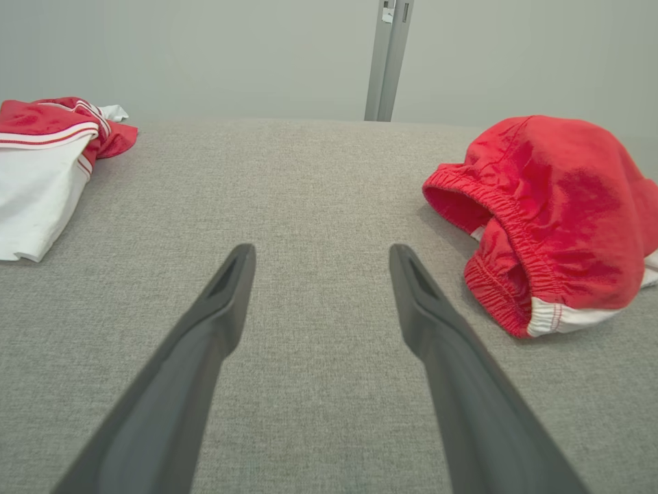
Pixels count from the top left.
| the garment at x=552, y=205 ↔ the spot at x=332, y=315 distance | 16 centimetres |
| the spot at x=569, y=223 z-depth | 21 centimetres |
| lens-to-spot at x=86, y=171 distance | 29 centimetres |
